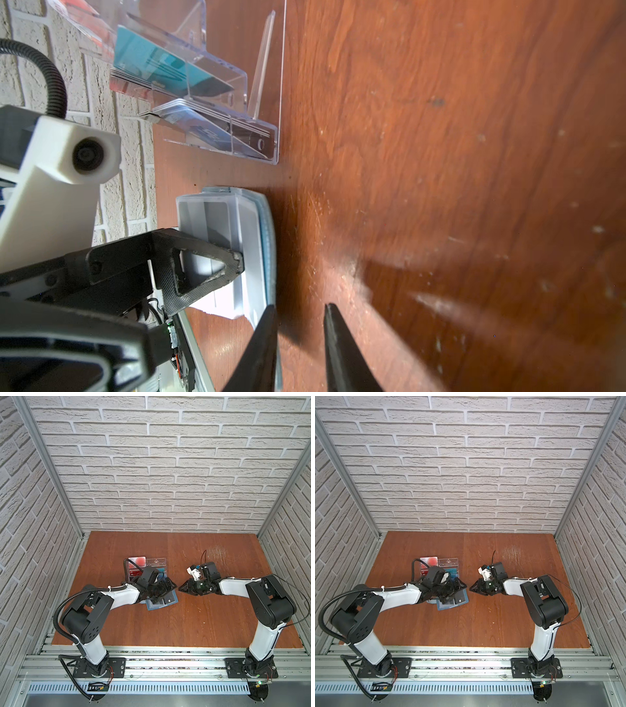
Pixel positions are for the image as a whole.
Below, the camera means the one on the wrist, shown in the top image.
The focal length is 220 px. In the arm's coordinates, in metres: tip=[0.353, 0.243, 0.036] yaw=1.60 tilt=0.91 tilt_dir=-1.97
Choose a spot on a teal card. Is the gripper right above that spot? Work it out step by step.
Teal card: pixel (148, 57)
Where the gripper would land: (339, 291)
Offset right in the picture ≈ -0.086 m
Offset up in the picture ≈ 0.114 m
Picture right, in the arm's axes = (cos(yaw), sin(yaw)) = (cos(1.60), sin(1.60)) = (-0.029, 1.000)
Picture up, in the arm's axes = (-sin(yaw), cos(yaw)) = (-1.000, -0.029)
Move = offset right * picture right + offset up * picture up = -0.086 * (-0.029, 1.000) + 0.114 * (-1.000, -0.029) = (-0.112, -0.089) m
Target = tip + move = (0.353, 0.243) + (-0.112, -0.089) = (0.241, 0.154) m
Length of the move = sqrt((-0.112)^2 + (-0.089)^2) = 0.143 m
Lined up (within 0.02 m)? 0.143 >= 0.02, so no
